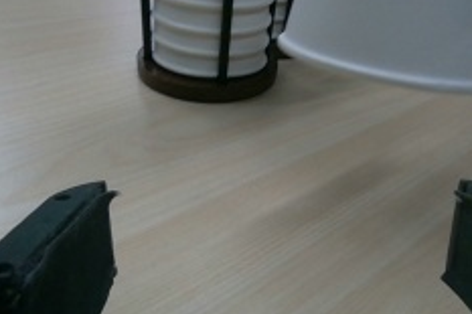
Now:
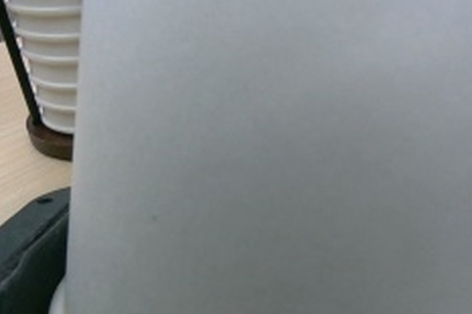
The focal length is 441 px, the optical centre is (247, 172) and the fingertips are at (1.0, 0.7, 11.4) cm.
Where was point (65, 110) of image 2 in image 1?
[179, 50]
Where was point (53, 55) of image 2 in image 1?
out of view
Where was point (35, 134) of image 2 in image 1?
[144, 68]
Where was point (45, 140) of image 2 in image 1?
[154, 75]
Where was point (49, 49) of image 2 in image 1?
out of view
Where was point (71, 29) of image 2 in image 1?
out of view
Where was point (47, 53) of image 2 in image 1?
out of view
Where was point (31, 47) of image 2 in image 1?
out of view
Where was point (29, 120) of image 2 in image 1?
[140, 53]
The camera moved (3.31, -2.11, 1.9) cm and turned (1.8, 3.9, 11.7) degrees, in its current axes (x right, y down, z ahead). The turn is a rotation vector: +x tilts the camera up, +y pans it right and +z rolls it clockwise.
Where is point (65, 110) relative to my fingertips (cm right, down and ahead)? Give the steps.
In image 1: (179, 50)
Lens distortion: small
Without the rotation = (179, 50) rotated by (-1.8, -3.9, -11.7) degrees = (127, 82)
Shift in x = 127 - 65 = 62 px
Pixels from centre = 127 - 247 = -120 px
Depth = (focal length · move right - pixels from centre · move ahead) / shift = (441 · 3.31 - (-120) · 1.9) / 62 = (1459.71 - (-228)) / 62 = 1687.71 / 62 = 27.2 cm
Right of the camera = (x - centre x) · depth / focal length = (65 - 247) · 27.2 / 441 = -11.2 cm
Down from the camera = (y - centre y) · depth / focal length = (110 - 172) · 27.2 / 441 = -3.8 cm
Offset = (right, down, depth) - fingertips = (-11.2, -3.8, 27.2) - (1.0, 0.7, 11.4) = (-12.2, -4.5, 15.8) cm
Between the fingers? no
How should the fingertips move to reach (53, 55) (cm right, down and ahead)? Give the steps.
In image 1: out of view, so can't triangulate
Depth by eye ≈ 25.4 cm
Right of the camera = (x - centre x) · depth / focal length = (53 - 247) · 25.4 / 441 = -11.2 cm
Down from the camera = (y - centre y) · depth / focal length = (55 - 172) · 25.4 / 441 = -6.7 cm
Offset = (right, down, depth) - fingertips = (-11.2, -6.7, 25.4) - (1.0, 0.7, 11.4) = (-12.2, -7.4, 14.0) cm
Between the fingers? no
